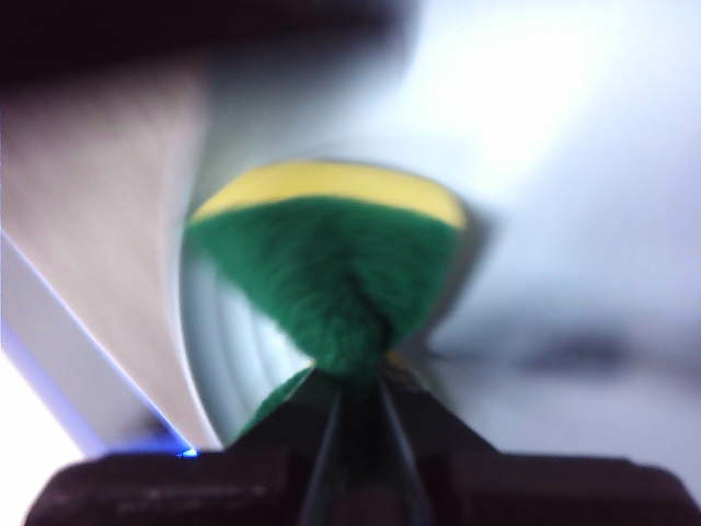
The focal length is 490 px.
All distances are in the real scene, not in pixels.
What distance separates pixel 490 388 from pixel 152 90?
0.497ft

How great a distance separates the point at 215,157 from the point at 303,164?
0.132ft

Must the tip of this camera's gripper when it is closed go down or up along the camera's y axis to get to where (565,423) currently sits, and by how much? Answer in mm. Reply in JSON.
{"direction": "down", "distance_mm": 26}

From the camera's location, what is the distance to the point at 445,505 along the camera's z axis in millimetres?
61

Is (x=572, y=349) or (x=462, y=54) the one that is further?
(x=572, y=349)

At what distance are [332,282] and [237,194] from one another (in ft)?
0.160

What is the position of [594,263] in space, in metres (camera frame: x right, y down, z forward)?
(0.066, 0.001, 0.139)

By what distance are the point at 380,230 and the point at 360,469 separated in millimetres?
62

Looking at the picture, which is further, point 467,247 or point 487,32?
point 467,247

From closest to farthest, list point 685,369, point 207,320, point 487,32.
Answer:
point 487,32 → point 685,369 → point 207,320

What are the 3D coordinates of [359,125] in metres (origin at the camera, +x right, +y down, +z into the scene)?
(0.000, -0.040, 0.146)

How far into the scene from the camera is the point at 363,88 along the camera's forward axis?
0.459ft

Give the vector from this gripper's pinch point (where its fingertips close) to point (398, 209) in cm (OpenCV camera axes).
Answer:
(1.1, -4.1, 0.8)

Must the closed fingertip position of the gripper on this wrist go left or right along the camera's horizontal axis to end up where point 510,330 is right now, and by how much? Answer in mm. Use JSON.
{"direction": "right", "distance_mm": 48}

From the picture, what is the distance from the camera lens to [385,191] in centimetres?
14.5

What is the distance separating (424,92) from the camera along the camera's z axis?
132 mm

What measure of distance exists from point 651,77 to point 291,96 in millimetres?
96

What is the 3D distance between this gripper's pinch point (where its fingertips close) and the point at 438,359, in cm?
4.8

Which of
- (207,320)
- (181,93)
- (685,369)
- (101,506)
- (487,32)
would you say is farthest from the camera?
(207,320)

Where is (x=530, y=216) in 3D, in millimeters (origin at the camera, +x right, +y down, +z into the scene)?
(48, -13, 138)

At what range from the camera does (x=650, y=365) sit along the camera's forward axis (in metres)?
0.146

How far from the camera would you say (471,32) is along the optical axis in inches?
4.77

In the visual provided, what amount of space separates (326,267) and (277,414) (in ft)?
0.153

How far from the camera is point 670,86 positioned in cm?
11.2

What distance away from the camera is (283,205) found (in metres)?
0.142

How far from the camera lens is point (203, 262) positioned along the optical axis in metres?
0.203

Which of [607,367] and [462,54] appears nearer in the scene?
[462,54]
